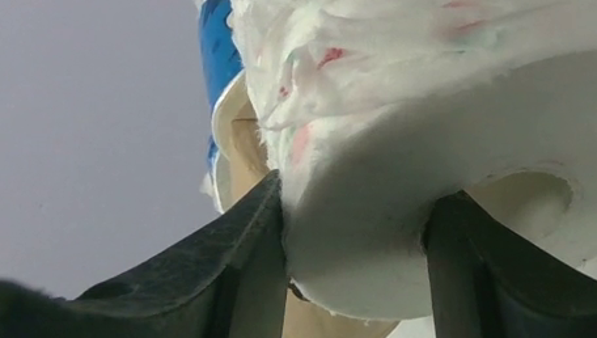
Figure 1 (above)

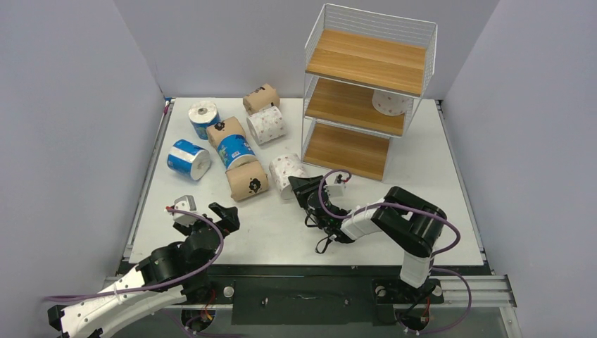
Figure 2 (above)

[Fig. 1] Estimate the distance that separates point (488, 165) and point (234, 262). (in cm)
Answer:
5.7
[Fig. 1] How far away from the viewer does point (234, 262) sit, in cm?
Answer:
8.9
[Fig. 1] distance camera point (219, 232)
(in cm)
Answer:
10.3
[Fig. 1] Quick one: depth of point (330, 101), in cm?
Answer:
11.0
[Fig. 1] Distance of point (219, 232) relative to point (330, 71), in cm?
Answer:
3.7
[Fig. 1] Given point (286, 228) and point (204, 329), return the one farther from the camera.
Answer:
point (286, 228)
